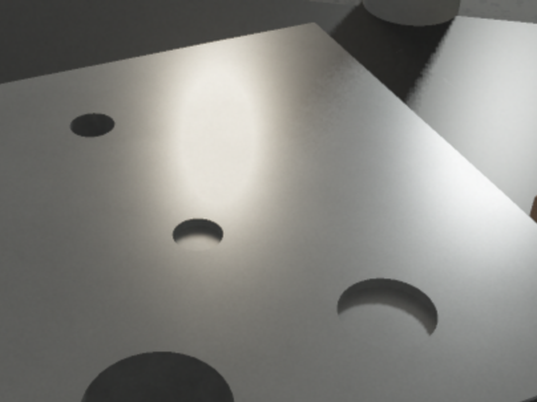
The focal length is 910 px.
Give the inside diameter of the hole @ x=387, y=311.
approx. 27 millimeters
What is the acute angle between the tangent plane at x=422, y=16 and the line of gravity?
approx. 0°
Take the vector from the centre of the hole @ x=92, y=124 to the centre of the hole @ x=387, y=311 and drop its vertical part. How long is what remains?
approx. 129 millimeters
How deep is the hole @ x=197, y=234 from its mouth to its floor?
approx. 3 millimeters
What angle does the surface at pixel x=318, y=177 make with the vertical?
approx. 90°
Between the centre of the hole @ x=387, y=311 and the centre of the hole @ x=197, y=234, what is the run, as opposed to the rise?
approx. 62 millimeters
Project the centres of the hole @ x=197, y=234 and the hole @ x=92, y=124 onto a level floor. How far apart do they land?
approx. 71 millimeters
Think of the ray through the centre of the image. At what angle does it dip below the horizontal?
approx. 37°
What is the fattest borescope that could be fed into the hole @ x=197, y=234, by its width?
approx. 15 millimeters
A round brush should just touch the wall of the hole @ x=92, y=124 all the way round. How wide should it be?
approx. 16 millimeters
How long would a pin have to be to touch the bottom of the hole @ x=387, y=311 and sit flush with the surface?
approx. 3 millimeters
